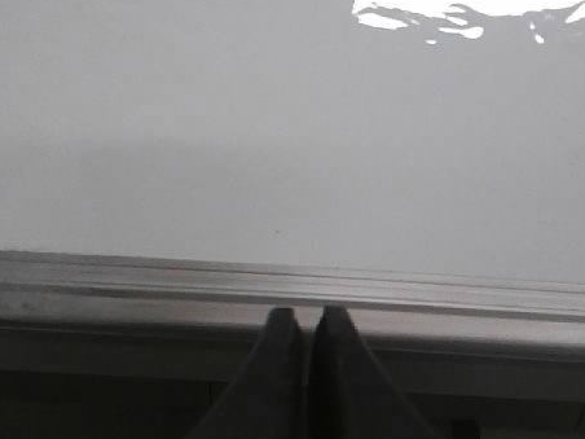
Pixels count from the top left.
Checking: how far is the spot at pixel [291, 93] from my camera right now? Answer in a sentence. The photo places the spot at pixel [291, 93] at a depth of 19.5 cm.
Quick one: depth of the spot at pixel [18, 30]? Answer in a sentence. The spot at pixel [18, 30] has a depth from the camera of 20.1 cm.
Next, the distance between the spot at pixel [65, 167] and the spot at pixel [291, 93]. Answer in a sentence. Measured point to point, the spot at pixel [65, 167] and the spot at pixel [291, 93] are 7.3 cm apart.
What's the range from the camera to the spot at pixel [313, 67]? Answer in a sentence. By my estimate, the spot at pixel [313, 67] is 19.5 cm from the camera.
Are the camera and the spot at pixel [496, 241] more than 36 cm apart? no
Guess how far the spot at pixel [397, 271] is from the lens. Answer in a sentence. Relative to the camera, the spot at pixel [397, 271] sits at a depth of 19.0 cm.
